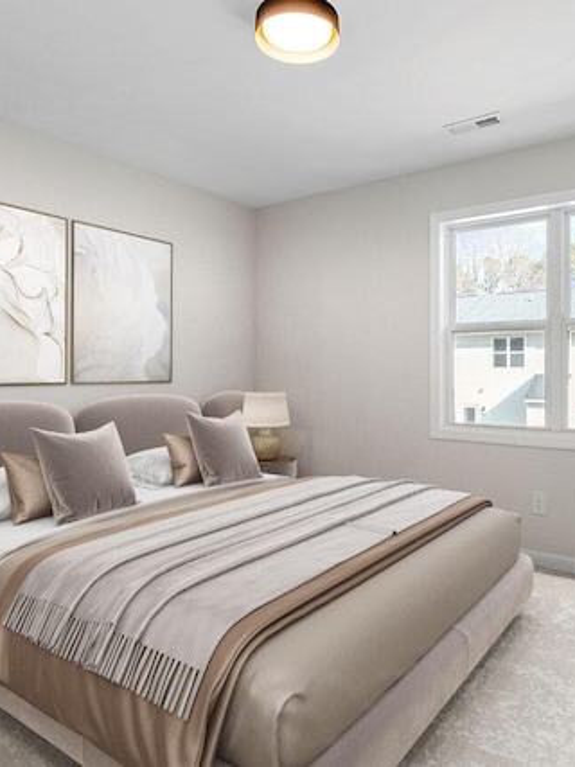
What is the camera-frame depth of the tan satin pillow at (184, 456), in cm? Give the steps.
Opposite edges: (177, 434), (187, 485)
Real size parallel to the image plane ≈ 30.6 cm
Apparent size = √((187 - 177)² + (485 - 434)²) = 52 px
Focal length ≈ 570 px
Distance from the camera = focal length × real size / apparent size = 570 × 30.6 / 52 = 335.4 cm
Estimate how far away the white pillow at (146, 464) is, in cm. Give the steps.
Opposite edges: (127, 466), (172, 466)
Real size parallel to the image plane ≈ 26.3 cm
Apparent size = 172 - 127 = 45 px
Distance from the camera = focal length × real size / apparent size = 570 × 26.3 / 45 = 333.1 cm
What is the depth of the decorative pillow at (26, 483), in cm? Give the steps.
Opposite edges: (20, 453), (31, 521)
Real size parallel to the image plane ≈ 31.4 cm
Apparent size = √((31 - 20)² + (521 - 453)²) = 69 px
Distance from the camera = focal length × real size / apparent size = 570 × 31.4 / 69 = 259.4 cm
